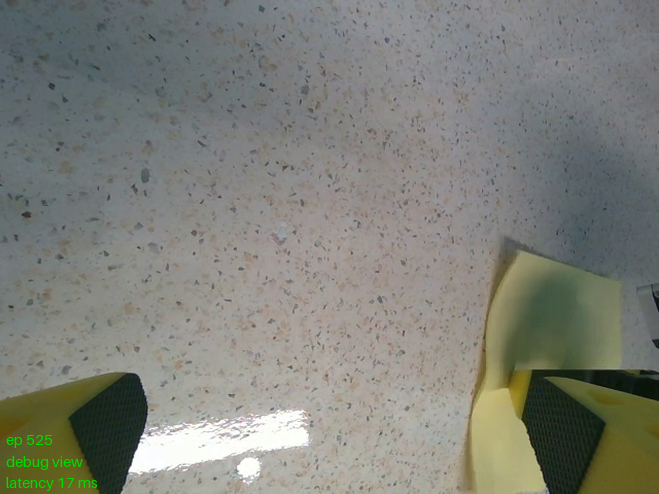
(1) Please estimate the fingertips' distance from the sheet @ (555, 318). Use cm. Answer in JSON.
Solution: {"answer_cm": 31.1}
